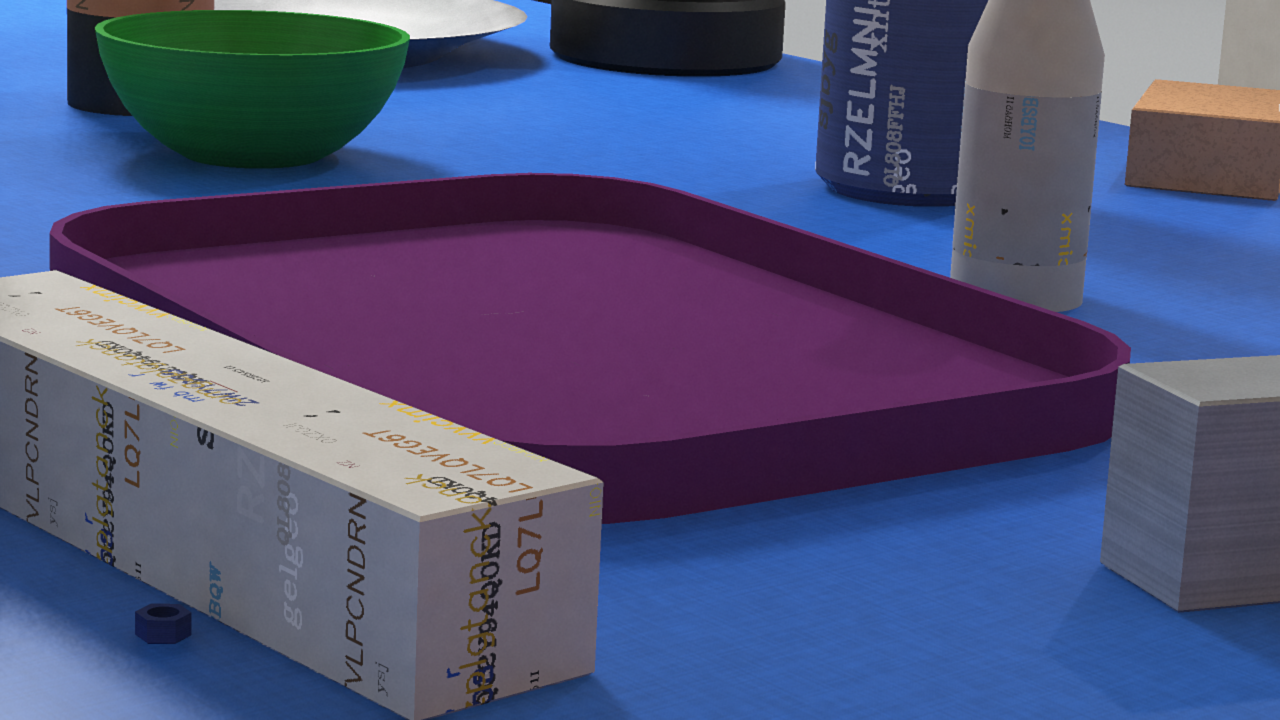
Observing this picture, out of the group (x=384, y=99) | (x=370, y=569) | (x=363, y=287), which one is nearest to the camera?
(x=370, y=569)

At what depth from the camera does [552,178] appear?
936 mm

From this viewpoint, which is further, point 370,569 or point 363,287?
point 363,287

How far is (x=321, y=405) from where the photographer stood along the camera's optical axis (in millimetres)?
567

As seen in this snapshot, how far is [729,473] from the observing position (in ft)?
2.11

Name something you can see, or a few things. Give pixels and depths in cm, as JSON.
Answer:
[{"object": "nut", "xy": [163, 623], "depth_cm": 54.1}, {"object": "tray", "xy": [620, 330], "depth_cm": 79.4}]

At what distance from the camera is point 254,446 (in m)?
0.54

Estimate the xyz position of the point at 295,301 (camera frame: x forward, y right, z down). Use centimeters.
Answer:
(81.0, -10.2, -1.7)

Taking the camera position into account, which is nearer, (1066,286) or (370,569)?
(370,569)

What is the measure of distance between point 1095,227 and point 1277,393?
0.41m

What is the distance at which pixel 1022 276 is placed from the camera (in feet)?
2.79

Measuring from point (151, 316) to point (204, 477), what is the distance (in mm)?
91

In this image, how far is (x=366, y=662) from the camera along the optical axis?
51.7 centimetres

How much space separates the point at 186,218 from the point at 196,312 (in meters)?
0.15

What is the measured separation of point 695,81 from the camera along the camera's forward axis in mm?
1274

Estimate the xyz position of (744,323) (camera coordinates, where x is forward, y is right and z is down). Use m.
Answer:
(0.810, 0.031, -0.011)

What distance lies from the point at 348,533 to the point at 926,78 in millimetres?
520

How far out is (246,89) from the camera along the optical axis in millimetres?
982
